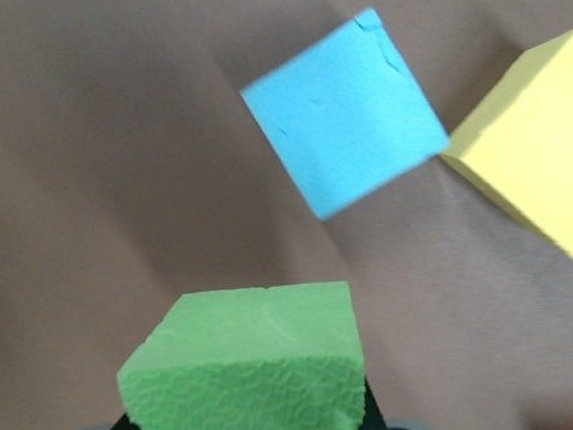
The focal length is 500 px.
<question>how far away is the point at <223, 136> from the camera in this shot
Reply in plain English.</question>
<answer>25 centimetres from the camera.</answer>
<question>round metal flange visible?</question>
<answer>No.</answer>
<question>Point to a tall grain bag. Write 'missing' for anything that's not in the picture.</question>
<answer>missing</answer>
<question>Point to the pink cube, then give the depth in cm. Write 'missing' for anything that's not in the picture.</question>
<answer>missing</answer>
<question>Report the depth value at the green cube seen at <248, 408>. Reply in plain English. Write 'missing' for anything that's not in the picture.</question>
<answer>That's 12 centimetres.</answer>
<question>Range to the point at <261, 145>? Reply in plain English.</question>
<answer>Approximately 25 centimetres.</answer>
